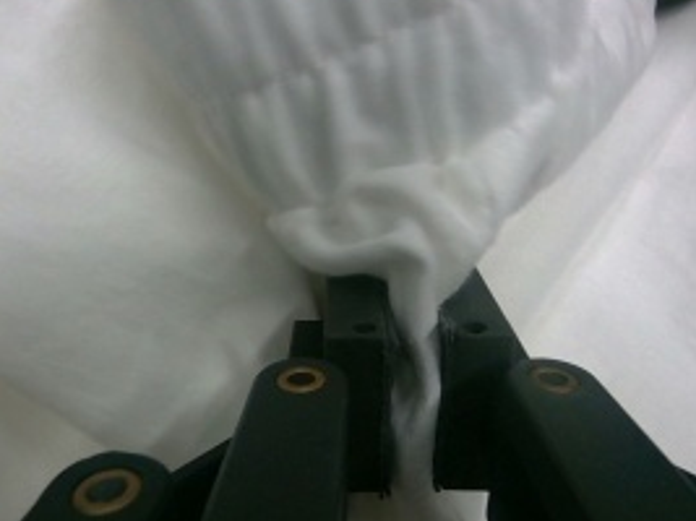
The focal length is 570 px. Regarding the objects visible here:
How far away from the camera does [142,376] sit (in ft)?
0.368

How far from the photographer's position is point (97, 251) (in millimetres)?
116

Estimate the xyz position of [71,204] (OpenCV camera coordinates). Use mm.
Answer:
(-59, -12, 120)

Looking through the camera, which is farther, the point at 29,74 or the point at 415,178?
the point at 29,74

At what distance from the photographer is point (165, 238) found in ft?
0.392

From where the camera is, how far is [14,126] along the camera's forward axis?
0.133 meters

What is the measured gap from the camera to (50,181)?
124mm

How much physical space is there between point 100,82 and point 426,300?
0.100 m

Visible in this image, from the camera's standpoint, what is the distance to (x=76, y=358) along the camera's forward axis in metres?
0.113

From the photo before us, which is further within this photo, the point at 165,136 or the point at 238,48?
the point at 165,136

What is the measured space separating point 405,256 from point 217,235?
4.6 cm

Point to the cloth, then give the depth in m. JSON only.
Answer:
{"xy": [402, 240], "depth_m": 0.093}

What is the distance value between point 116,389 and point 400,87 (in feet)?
0.260

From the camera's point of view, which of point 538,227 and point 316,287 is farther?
point 538,227

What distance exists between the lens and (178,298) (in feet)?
0.382

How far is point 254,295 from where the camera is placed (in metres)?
0.117

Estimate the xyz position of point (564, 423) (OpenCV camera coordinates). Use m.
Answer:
(0.026, 0.019, 0.067)
